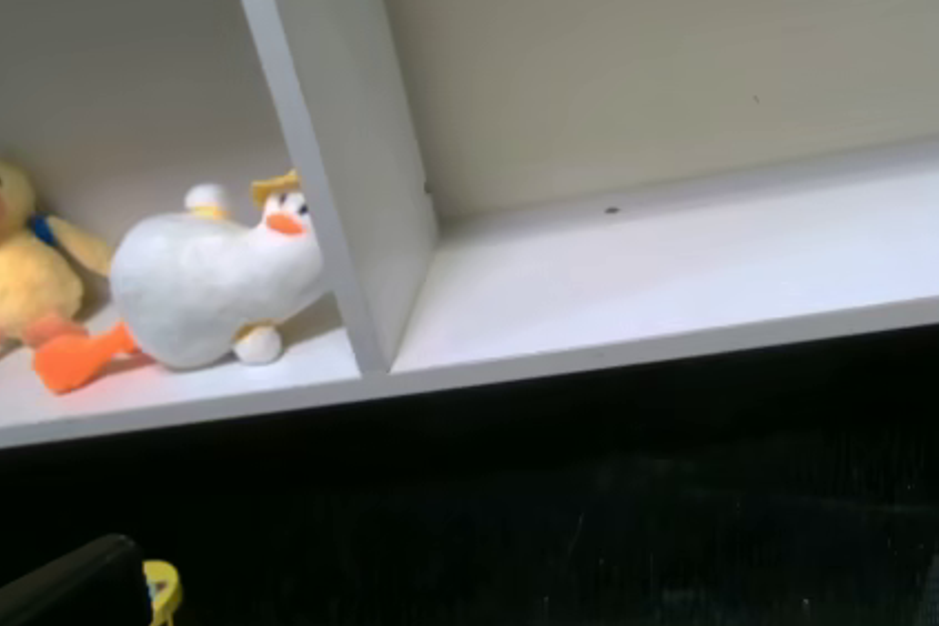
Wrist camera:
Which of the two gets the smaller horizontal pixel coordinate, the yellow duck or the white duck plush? The yellow duck.
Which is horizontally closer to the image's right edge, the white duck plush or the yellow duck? The white duck plush.
